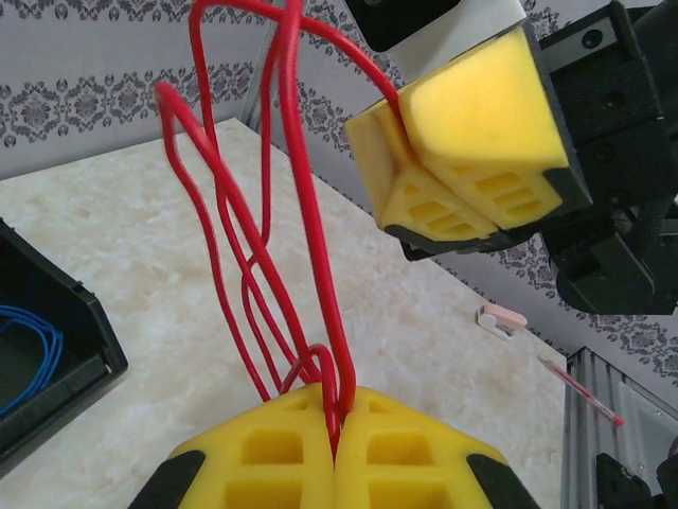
How far off is the spot at (628, 169) from whoever took this picture? 13.3 centimeters.
Which of the spot at (237, 487) and the spot at (388, 221) is at the front, depth-wise? The spot at (237, 487).
Please compute the straight-line distance between the spot at (628, 169) and the spot at (345, 448). 12.9 centimeters.
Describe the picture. Two yellow-fingered robot grippers are at work over a pale marbled table, with a looped red cable held between the fingers and a black container to the left.
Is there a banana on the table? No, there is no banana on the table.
depth from camera for the black bin located at (101, 355) 32.3 centimeters.
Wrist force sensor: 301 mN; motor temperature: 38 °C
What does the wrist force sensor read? The wrist force sensor reads 301 mN.
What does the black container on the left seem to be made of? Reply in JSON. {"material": "plastic"}
